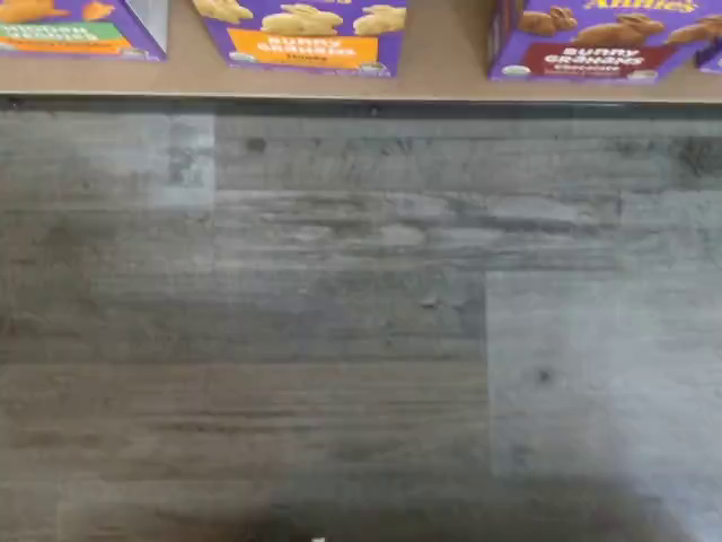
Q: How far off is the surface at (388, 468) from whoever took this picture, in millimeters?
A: 612 mm
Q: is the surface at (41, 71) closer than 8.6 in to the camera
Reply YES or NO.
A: NO
